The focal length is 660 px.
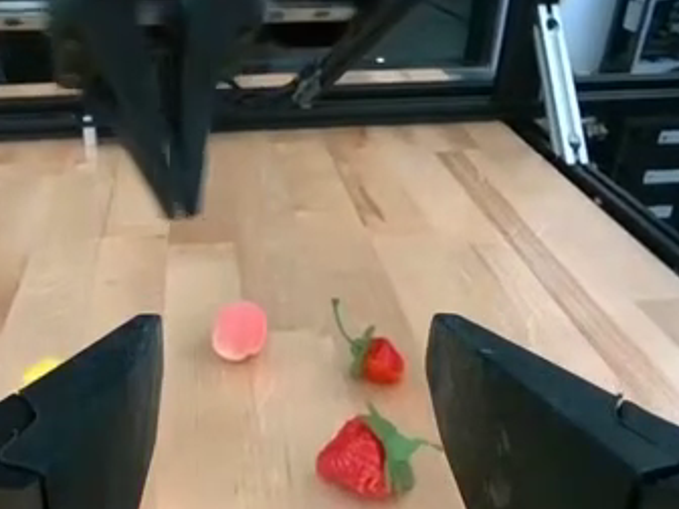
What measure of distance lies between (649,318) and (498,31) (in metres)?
0.35

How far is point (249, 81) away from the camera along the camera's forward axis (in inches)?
27.77

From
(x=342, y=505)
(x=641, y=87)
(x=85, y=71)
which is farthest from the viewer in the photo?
(x=641, y=87)

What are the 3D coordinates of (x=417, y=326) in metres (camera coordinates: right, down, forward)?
(0.043, 0.041, 0.389)

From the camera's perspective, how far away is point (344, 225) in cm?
48.4

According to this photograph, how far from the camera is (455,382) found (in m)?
0.10

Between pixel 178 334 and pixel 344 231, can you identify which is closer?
pixel 178 334

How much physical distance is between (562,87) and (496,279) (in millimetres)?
255

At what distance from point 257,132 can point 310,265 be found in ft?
0.77

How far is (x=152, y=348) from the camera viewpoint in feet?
0.30

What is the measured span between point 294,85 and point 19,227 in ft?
0.95

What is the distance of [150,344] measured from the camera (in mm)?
92

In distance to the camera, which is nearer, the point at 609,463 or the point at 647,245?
the point at 609,463

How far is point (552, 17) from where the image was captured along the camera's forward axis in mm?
618

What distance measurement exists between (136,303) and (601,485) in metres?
0.35

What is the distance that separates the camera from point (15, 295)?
38.2 centimetres

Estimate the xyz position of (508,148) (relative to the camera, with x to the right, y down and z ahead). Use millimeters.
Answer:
(151, -98, 627)

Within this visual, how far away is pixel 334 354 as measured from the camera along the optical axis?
0.36 metres

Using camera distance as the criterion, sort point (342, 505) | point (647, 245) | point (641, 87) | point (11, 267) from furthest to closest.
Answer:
point (641, 87) > point (647, 245) > point (11, 267) > point (342, 505)

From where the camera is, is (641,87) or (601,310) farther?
(641,87)

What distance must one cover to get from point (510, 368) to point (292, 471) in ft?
0.74

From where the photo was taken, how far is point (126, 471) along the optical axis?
8.3 centimetres

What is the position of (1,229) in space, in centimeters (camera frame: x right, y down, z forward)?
(-24.6, -1.8, 44.5)
